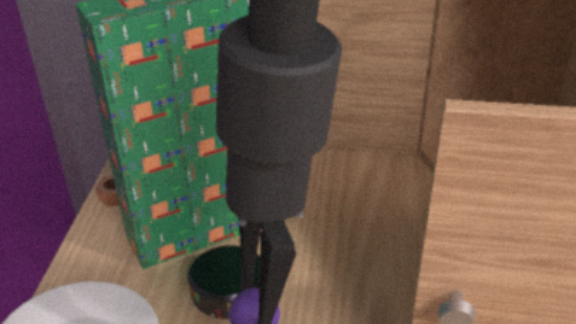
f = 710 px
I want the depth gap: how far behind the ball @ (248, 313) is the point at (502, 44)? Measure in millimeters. Around 343 millimetres
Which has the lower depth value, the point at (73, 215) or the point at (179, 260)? The point at (179, 260)
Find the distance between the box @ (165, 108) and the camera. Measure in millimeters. Around 705 millimetres
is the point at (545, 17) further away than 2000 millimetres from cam Nope
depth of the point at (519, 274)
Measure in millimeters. Around 520 millimetres
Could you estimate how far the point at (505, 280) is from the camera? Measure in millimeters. Around 525 millimetres
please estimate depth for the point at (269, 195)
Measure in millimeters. Around 474 millimetres
